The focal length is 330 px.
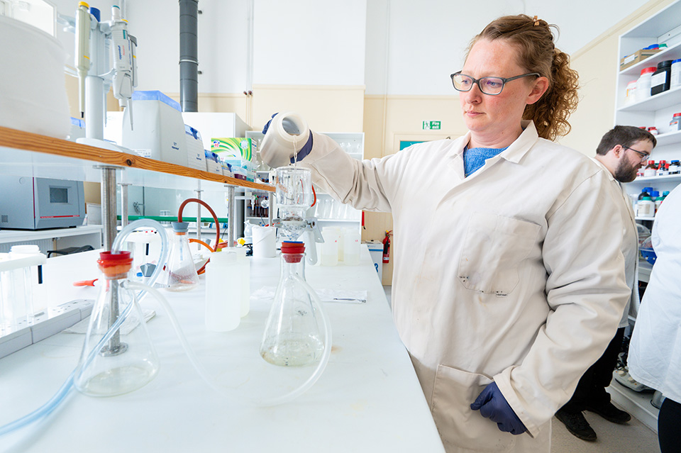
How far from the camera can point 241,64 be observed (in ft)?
14.3

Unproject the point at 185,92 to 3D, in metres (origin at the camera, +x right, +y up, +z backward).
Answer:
(-1.89, 1.64, -3.97)

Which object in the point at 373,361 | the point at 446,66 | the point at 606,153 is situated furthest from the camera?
the point at 446,66

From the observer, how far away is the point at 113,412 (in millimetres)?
545

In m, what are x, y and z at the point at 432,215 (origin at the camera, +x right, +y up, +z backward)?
(0.27, 0.03, -0.94)

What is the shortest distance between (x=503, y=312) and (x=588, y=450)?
4.81 ft

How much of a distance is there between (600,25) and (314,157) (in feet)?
12.7

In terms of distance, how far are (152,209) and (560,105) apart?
14.7ft

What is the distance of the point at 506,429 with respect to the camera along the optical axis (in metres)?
0.81

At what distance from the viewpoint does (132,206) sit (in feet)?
13.6

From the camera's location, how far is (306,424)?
0.54 metres

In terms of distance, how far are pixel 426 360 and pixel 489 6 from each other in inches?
191

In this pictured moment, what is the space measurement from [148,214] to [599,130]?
16.7ft

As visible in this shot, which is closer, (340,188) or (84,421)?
(84,421)

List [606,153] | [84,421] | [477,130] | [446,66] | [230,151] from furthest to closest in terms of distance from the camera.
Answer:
[446,66], [230,151], [606,153], [477,130], [84,421]

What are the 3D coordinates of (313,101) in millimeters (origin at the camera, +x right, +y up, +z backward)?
(-345, 1578, -4113)

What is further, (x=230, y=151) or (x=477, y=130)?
(x=230, y=151)

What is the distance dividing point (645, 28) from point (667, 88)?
55cm

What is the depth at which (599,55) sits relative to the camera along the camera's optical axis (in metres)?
3.16

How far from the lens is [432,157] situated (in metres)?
1.05

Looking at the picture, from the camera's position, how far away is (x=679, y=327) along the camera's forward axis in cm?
131

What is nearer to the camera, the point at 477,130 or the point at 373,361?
the point at 373,361

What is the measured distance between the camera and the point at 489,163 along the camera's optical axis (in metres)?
0.89
